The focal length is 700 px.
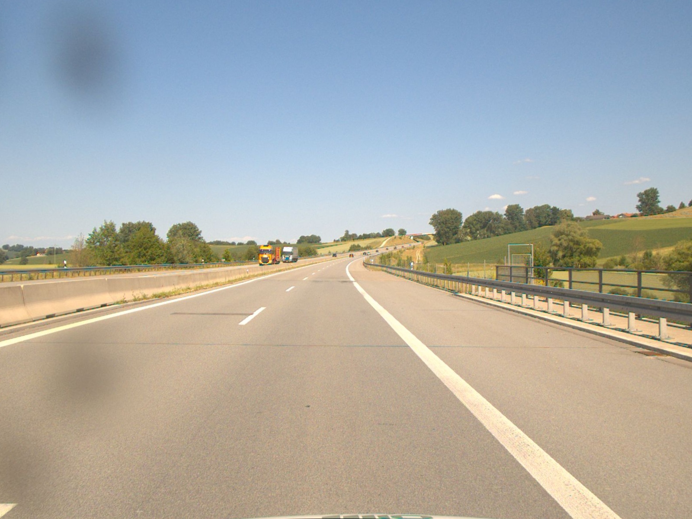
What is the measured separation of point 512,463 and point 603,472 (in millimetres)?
650

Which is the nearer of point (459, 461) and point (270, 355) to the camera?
point (459, 461)

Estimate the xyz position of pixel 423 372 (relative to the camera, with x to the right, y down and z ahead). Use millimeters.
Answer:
(1074, 1496, 9696)

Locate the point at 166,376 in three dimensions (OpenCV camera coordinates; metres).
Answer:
(-2.36, 1.46, 9.16)

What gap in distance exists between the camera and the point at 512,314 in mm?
20090

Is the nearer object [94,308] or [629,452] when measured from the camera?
[629,452]

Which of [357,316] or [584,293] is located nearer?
[584,293]

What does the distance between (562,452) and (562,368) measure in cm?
459

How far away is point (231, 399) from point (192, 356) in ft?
11.3

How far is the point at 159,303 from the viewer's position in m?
23.7

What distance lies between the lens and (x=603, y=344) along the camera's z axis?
12.9m

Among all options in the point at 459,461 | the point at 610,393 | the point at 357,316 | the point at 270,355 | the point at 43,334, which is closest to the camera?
the point at 459,461

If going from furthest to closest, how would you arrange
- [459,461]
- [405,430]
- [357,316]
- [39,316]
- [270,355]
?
[357,316]
[39,316]
[270,355]
[405,430]
[459,461]

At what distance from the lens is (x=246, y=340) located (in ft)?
43.5

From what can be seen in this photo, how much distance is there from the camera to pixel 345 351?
38.8 feet

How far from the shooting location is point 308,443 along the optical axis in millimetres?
5931

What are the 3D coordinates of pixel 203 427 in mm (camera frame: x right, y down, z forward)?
(-1306, 1474, 6411)

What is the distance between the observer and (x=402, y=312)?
20.7 m

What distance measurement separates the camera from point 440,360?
10.8m

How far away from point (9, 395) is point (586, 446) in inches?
239

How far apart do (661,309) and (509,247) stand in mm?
17636

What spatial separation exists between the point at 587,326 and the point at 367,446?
35.7 ft

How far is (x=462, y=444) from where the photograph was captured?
19.5ft
